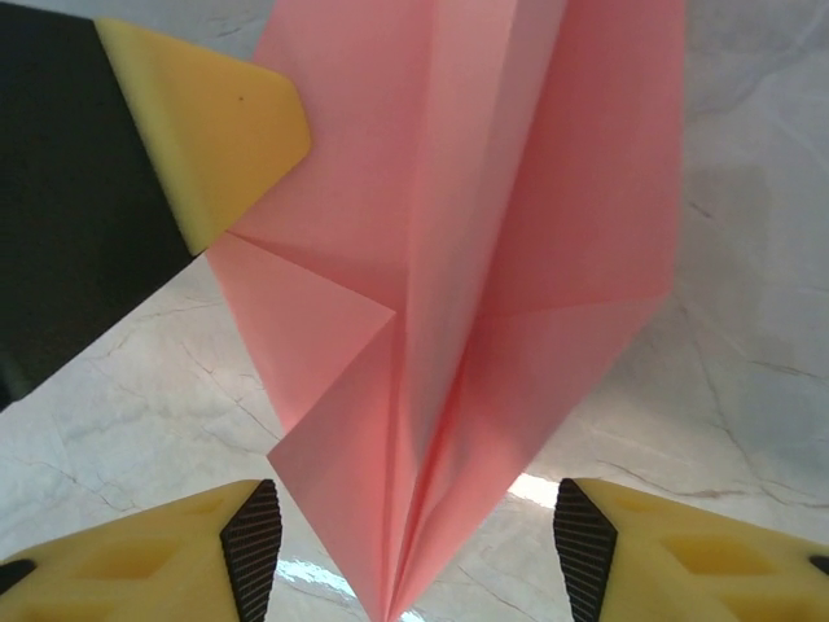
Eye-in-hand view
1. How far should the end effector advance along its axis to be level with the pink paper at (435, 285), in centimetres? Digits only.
2.4
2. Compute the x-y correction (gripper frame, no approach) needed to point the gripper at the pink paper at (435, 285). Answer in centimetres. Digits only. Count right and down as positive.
(0.4, -3.3)
